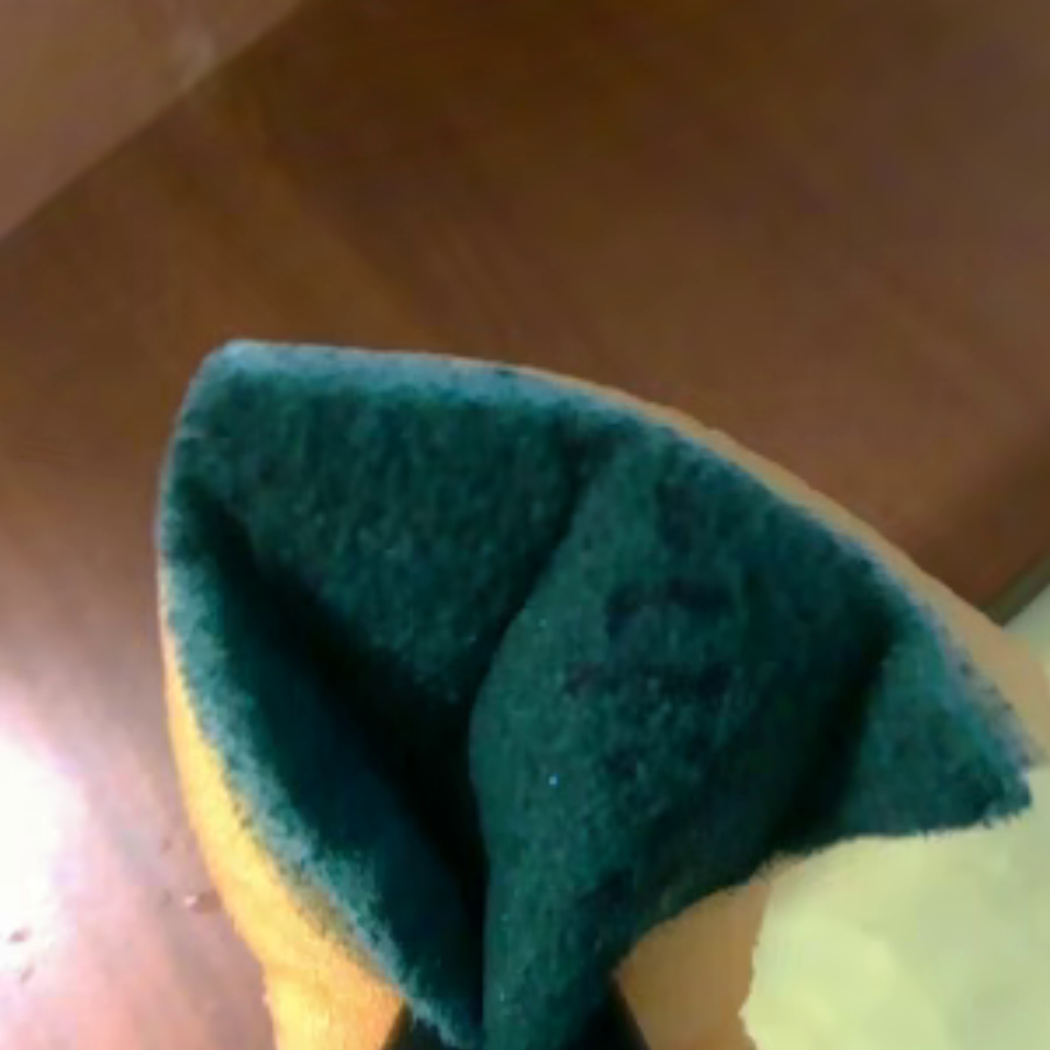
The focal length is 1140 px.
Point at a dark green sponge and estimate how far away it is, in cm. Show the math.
Position in the image: (568, 684)
Endpoints: (243, 793), (773, 492)
Span in the image = √((773 - 243)² + (793 - 492)²) = 610 px
Actual span ≈ 4.6 cm
Distance = focal length × actual span / span in the image = 1140 × 4.6 / 610 = 8.6 cm
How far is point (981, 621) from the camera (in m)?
0.420
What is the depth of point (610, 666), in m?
0.084
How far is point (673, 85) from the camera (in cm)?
52.3
